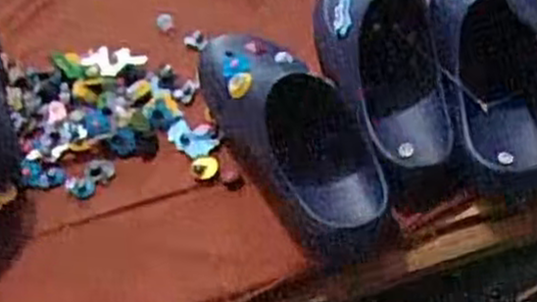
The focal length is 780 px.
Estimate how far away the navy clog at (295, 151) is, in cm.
69.2
